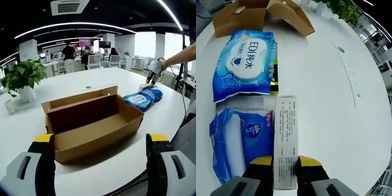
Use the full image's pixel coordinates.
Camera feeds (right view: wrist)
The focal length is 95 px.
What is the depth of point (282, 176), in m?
0.087
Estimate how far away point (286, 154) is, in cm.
10.0
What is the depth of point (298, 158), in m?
0.099
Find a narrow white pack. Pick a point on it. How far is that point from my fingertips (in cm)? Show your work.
Where the fingertips would meet: at (293, 150), depth ≈ 12.8 cm
Narrow white pack: at (285, 131), depth ≈ 10.8 cm
Ahead = object depth - fingertip depth = 10.8 - 12.8 = -2.0 cm
Right of the fingertips ≈ -1.1 cm
Down from the fingertips ≈ -3.3 cm
Distance = √(ahead² + right² + down²) = √((-2.0)² + (-1.1)² + (-3.3)²) = 4.0 cm
